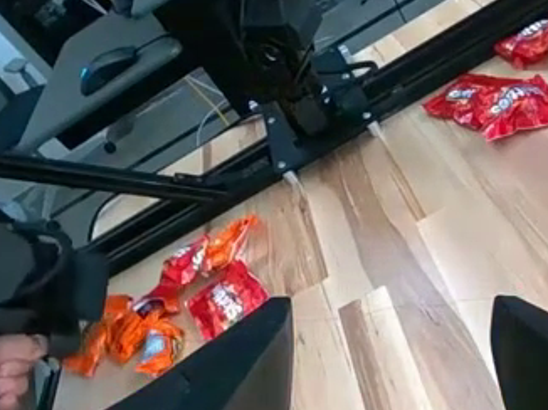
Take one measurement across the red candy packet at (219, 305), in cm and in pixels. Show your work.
Real size ≈ 6.9 cm
Endpoints: (196, 325), (253, 278)
Size in pixels = √((253 − 196)² + (325 − 278)²) = 74 px
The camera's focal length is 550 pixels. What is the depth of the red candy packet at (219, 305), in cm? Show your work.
Depth = focal length × real size ÷ size in pixels = 550 × 6.9 ÷ 74 = 51.3 cm
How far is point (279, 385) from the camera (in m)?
0.090
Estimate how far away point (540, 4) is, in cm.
58.6
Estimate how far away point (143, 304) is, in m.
0.545
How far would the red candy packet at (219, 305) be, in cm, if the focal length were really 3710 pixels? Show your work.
Depth = focal length × real size ÷ size in pixels = 3710 × 6.9 ÷ 74 = 345.9 cm
